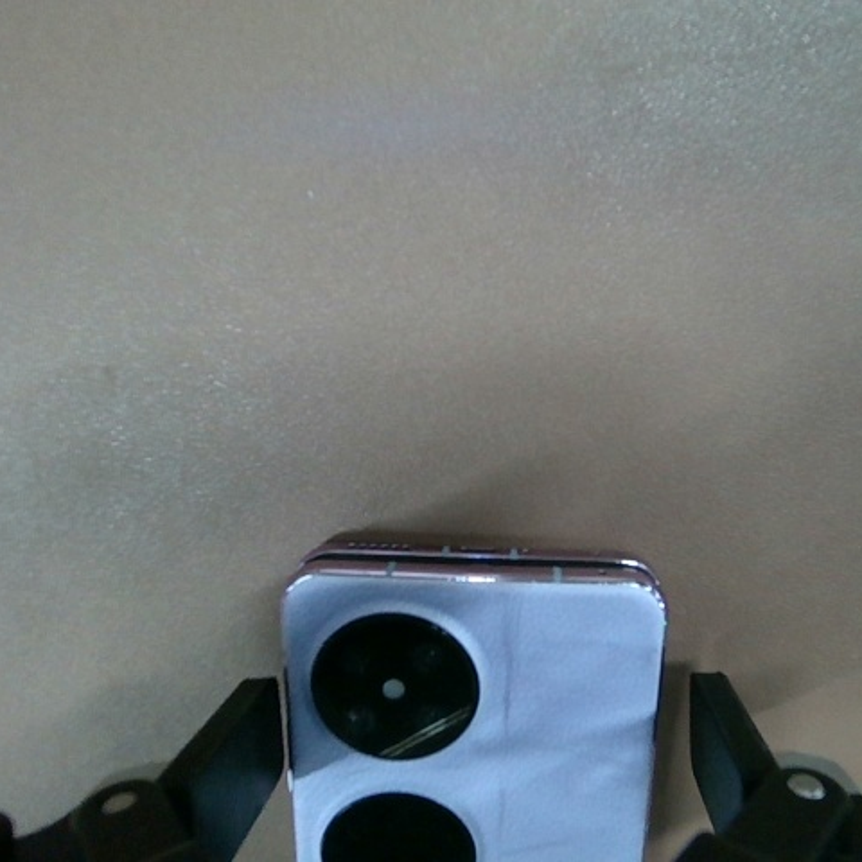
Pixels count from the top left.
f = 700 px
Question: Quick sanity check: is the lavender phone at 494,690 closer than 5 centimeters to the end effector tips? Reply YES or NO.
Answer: YES

